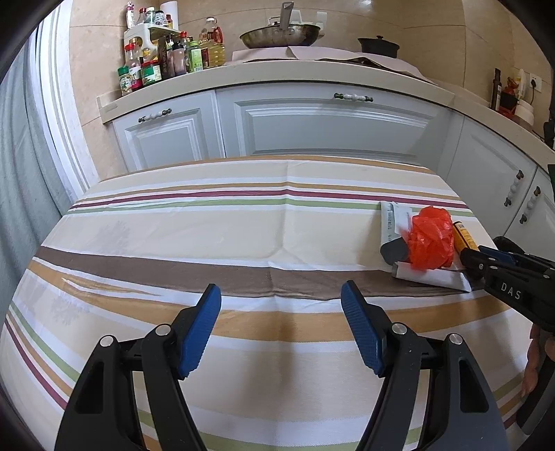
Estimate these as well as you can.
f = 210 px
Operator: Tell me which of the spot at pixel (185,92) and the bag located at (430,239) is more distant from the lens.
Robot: spot at pixel (185,92)
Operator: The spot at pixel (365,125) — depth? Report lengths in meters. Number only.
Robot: 0.57
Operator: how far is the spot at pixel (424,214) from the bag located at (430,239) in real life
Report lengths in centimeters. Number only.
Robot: 5
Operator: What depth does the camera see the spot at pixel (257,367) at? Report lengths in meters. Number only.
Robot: 0.12
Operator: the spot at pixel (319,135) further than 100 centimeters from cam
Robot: no
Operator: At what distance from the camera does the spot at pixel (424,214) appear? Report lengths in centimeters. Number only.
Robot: 18
